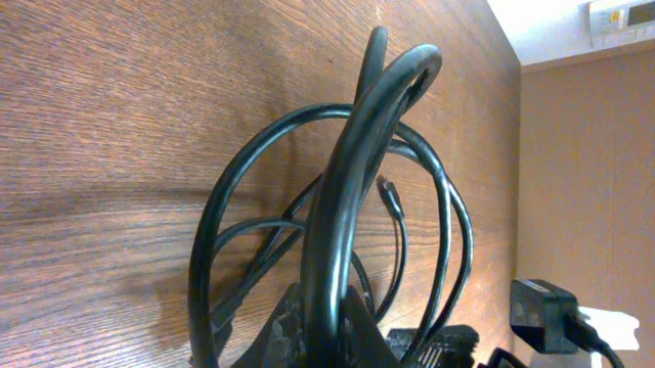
the point at x=338, y=217 distance to camera:
8.1 cm
the point at x=409, y=69 depth:
9.6 cm
foreground pick, the point at x=54, y=16 vs the point at x=635, y=224:
The point at x=54, y=16
the point at x=610, y=133 camera depth:
72.4 cm
farther one between the point at x=324, y=123 and the point at x=117, y=46:
The point at x=324, y=123
the point at x=54, y=16 to the point at x=117, y=46 straight line:
2.1 cm
